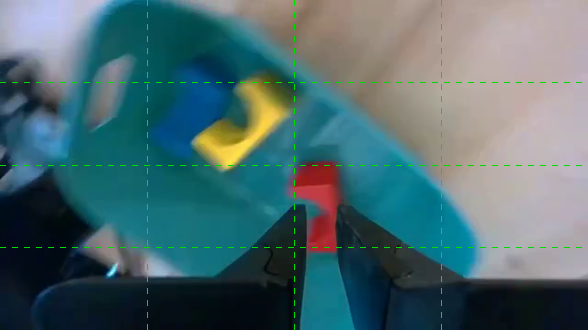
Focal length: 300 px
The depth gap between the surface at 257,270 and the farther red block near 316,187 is 0.127 m.
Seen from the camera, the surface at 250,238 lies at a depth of 0.235 m.
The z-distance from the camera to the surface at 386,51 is 0.173 m.
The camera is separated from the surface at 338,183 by 0.206 m.
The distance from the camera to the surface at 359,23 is 0.168 m.
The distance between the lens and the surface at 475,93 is 0.175 m.
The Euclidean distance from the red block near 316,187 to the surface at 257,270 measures 0.129 m.
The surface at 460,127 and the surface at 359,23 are 0.091 m apart.
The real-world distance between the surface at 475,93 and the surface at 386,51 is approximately 0.059 m.
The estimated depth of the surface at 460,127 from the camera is 0.188 m.
